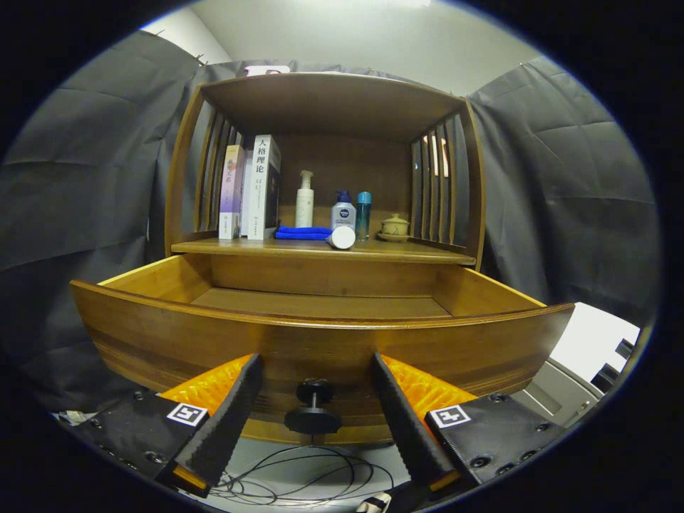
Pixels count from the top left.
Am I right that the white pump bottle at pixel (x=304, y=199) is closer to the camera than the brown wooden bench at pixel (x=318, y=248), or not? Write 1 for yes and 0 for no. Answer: 0
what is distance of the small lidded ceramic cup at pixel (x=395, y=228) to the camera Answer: 60.5 cm.
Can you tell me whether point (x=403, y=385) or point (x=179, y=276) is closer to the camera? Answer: Point (x=403, y=385).
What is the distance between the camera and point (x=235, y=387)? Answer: 9.0 cm.
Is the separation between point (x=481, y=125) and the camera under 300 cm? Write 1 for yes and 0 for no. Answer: 1
